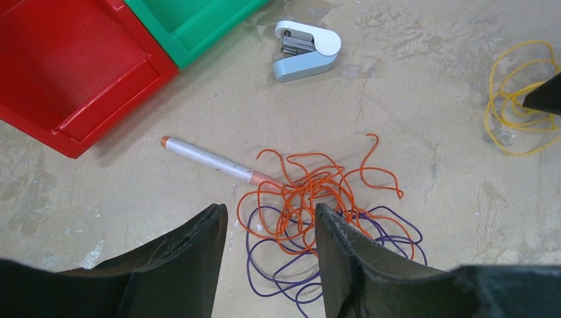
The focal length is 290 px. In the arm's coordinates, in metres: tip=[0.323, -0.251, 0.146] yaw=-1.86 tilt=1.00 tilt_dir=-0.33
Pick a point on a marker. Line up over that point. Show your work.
Marker: pixel (178, 146)
Where the gripper would land: (266, 210)
Offset right in the image ≈ -0.083 m
Offset up in the image ≈ 0.059 m
Image right, in the arm's axes = (cos(yaw), sin(yaw)) = (cos(-1.86), sin(-1.86)) = (-0.285, -0.958)
Image up, in the arm's axes = (-sin(yaw), cos(yaw)) = (0.958, -0.285)
Move = offset right × image right + offset up × image up = -0.083 × (-0.285, -0.958) + 0.059 × (0.958, -0.285) = (0.080, 0.063) m
Target = tip + move = (0.323, -0.251) + (0.080, 0.063) = (0.403, -0.188) m
Length of the move = √(0.080² + 0.063²) = 0.102 m
Lined up before the move (within 0.02 m)? 0.102 ≥ 0.02, so no
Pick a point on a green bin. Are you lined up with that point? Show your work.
Green bin: pixel (188, 23)
Where the gripper would land: (266, 210)
Offset right in the image ≈ -0.071 m
Offset up in the image ≈ 0.157 m
Image right, in the arm's axes = (cos(yaw), sin(yaw)) = (cos(-1.86), sin(-1.86)) = (-0.285, -0.958)
Image up, in the arm's axes = (-sin(yaw), cos(yaw)) = (0.958, -0.285)
Move = offset right × image right + offset up × image up = -0.071 × (-0.285, -0.958) + 0.157 × (0.958, -0.285) = (0.171, 0.023) m
Target = tip + move = (0.323, -0.251) + (0.171, 0.023) = (0.494, -0.228) m
Length of the move = √(0.171² + 0.023²) = 0.173 m
Lined up (within 0.02 m)? 0.173 ≥ 0.02, so no
